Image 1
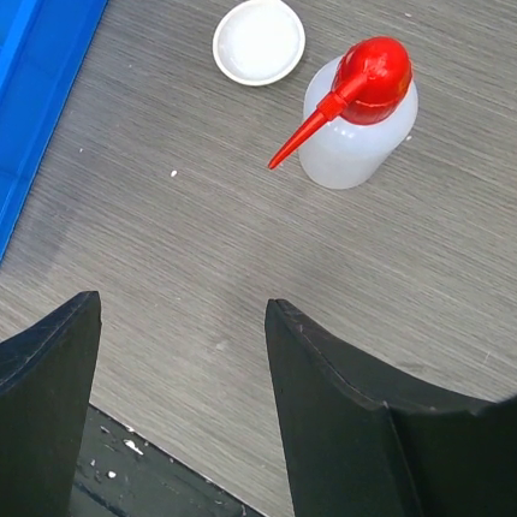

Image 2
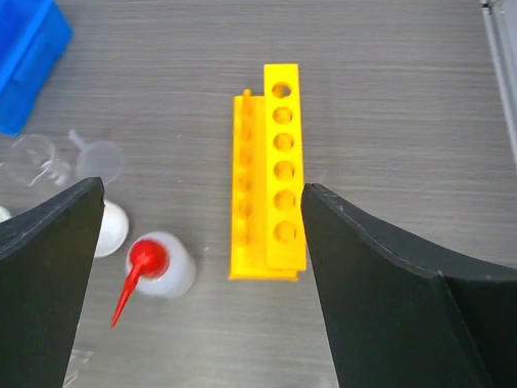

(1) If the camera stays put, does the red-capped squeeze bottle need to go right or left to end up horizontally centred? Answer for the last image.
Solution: Right
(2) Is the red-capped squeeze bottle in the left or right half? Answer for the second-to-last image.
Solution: Right
